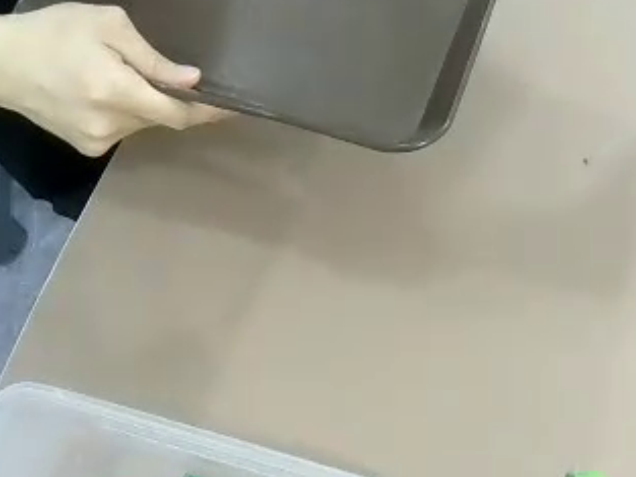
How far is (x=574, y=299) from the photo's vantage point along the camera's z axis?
1.920 ft

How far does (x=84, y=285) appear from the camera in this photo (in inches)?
23.58

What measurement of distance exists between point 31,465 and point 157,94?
0.313 meters

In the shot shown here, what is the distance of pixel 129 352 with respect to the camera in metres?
0.574

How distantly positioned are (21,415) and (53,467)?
89mm

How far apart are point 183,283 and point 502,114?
0.328 metres

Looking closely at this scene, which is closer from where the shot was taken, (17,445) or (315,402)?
(17,445)

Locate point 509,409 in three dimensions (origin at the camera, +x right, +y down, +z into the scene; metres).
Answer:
(0.149, 0.133, 0.548)

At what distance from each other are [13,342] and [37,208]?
0.317 metres

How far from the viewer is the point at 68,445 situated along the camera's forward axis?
54.0 centimetres

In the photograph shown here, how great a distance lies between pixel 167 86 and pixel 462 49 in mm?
177

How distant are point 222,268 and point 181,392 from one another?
0.356ft

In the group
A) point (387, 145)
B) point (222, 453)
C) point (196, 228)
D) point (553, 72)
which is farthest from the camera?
point (553, 72)

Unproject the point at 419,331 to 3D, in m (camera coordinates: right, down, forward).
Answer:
(0.081, 0.074, 0.576)

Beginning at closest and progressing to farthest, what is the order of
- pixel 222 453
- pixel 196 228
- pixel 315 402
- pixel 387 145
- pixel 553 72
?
1. pixel 387 145
2. pixel 222 453
3. pixel 315 402
4. pixel 196 228
5. pixel 553 72

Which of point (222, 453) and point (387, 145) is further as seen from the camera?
point (222, 453)

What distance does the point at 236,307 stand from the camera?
588mm

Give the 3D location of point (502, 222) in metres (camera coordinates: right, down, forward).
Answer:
(0.159, -0.015, 0.616)

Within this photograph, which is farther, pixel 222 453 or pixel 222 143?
pixel 222 143

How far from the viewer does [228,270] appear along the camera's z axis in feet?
1.975

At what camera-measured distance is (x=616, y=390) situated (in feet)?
1.811

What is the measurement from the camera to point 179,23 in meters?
0.466

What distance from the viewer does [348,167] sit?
0.641 metres
